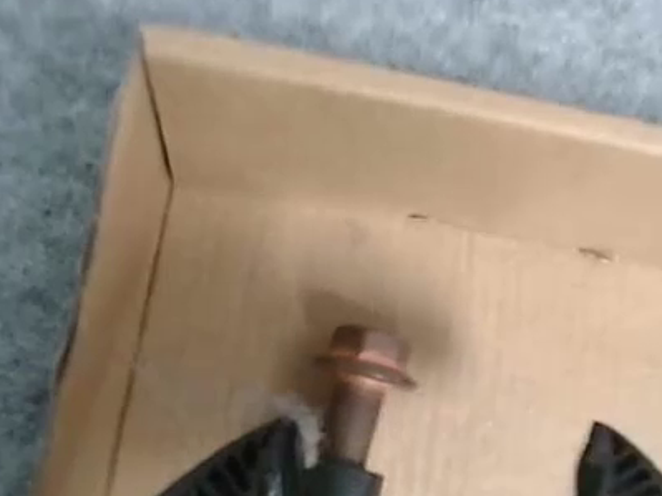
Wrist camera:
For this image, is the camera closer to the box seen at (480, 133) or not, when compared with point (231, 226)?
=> yes
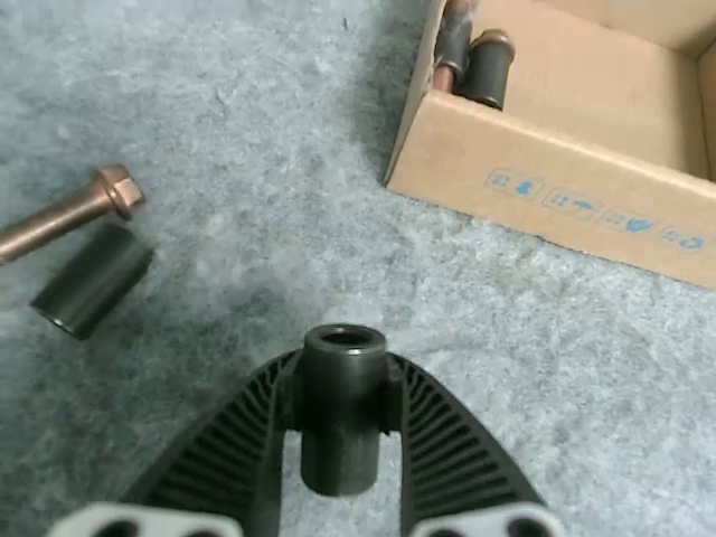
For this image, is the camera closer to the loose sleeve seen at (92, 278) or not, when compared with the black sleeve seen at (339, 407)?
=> no
